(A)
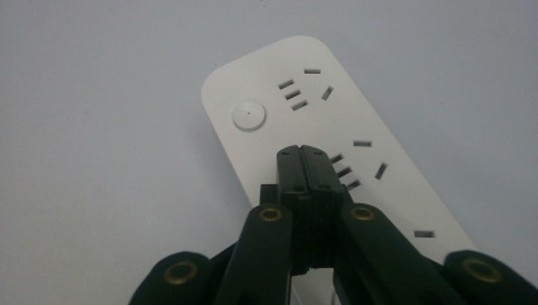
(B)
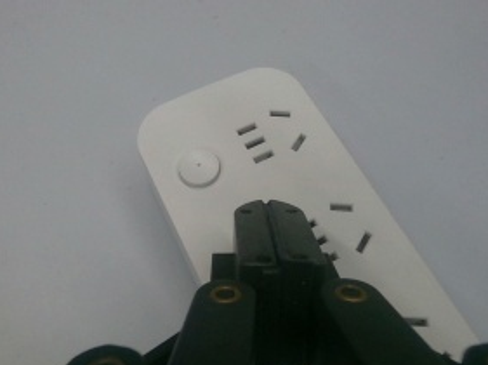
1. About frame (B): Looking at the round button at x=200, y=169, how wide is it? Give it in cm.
1.4 cm.
